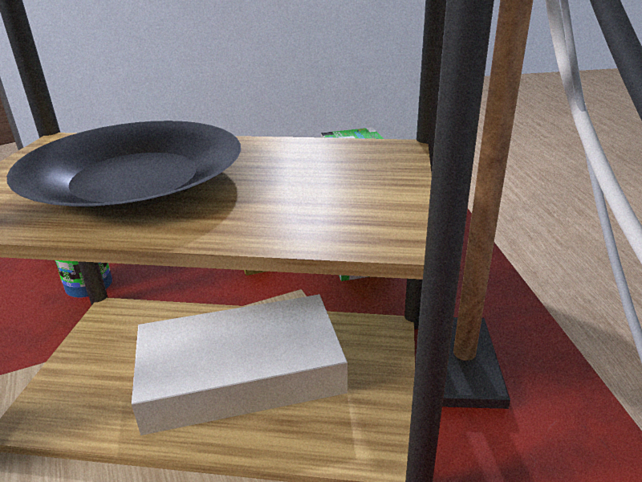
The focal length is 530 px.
The estimated depth of the box at x=235, y=363 from the camera is 0.453m.
The camera is separated from the spot at pixel x=496, y=379 by 0.473m.
The camera sees the spot at pixel x=107, y=190 at a depth of 0.378m.
